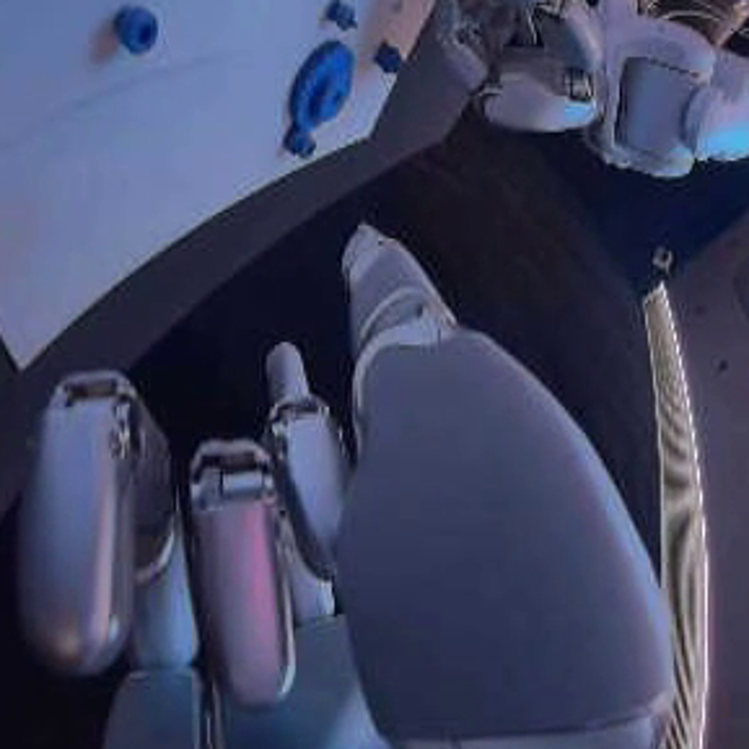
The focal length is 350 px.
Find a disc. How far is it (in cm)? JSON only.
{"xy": [322, 81], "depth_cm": 20.6}
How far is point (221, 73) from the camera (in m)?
0.141
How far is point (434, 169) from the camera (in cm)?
136.7
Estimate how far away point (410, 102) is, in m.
0.410
